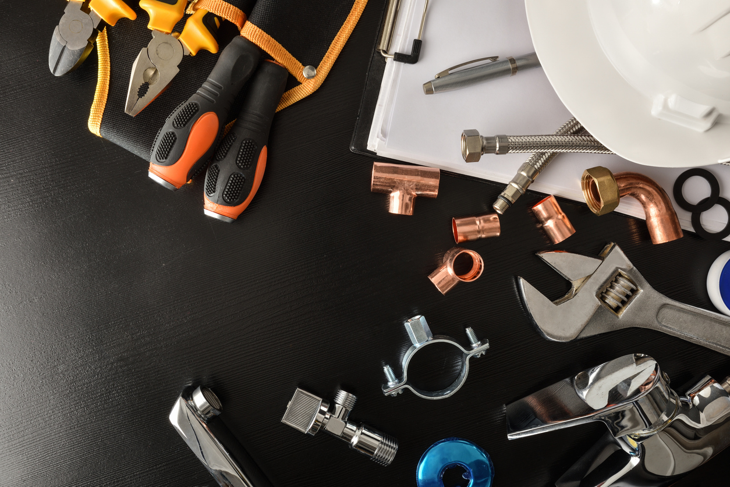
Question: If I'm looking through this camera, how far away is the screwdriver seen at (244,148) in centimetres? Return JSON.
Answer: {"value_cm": 36.9}

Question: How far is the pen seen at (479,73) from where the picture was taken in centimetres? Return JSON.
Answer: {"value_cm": 37.6}

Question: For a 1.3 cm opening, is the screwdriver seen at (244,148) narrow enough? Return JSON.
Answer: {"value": false}

